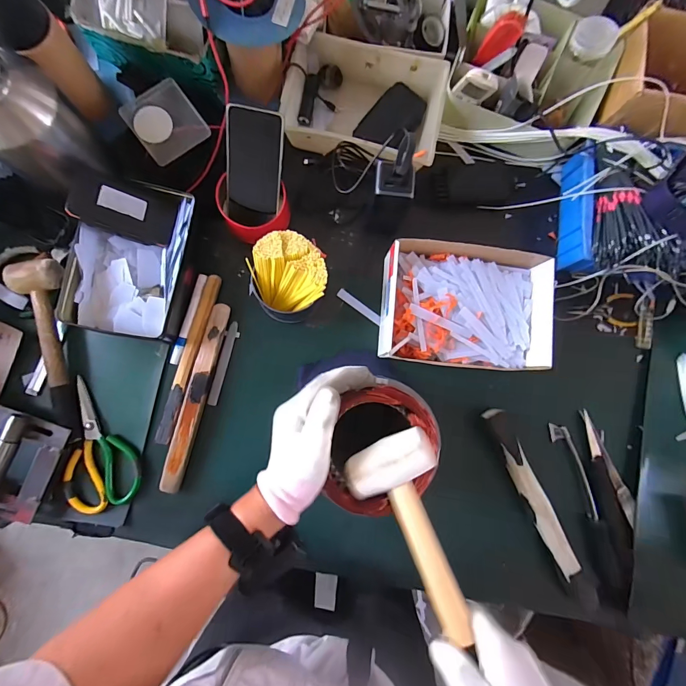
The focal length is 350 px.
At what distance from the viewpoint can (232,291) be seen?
56.2cm

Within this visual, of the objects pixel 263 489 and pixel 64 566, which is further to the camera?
pixel 64 566

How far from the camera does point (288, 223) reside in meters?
0.58

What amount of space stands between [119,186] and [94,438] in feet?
1.19

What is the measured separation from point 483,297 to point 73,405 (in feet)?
2.06

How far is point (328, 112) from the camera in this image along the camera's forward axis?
0.60 meters

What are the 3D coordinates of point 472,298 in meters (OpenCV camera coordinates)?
(0.196, -0.068, 0.538)

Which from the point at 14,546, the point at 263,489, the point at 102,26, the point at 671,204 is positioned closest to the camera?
the point at 263,489

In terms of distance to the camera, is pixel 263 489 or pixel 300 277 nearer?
pixel 263 489

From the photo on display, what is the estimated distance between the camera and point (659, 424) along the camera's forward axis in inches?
23.34

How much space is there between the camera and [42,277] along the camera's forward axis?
0.49 m

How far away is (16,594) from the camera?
116.2 cm

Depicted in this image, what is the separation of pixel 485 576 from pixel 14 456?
2.319ft

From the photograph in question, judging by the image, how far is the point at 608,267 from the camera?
0.52 meters

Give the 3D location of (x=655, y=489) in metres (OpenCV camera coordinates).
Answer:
(0.537, 0.251, 0.610)

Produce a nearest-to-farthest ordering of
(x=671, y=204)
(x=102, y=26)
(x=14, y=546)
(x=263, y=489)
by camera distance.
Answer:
(x=263, y=489) < (x=671, y=204) < (x=102, y=26) < (x=14, y=546)

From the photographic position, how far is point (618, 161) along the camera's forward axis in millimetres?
525

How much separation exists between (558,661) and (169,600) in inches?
44.28

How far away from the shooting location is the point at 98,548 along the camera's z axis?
1.18m

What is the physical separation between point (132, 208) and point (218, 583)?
0.48m

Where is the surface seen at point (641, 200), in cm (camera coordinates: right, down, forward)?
(43.1, -20.5, 51.2)

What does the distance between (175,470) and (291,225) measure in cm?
41.2
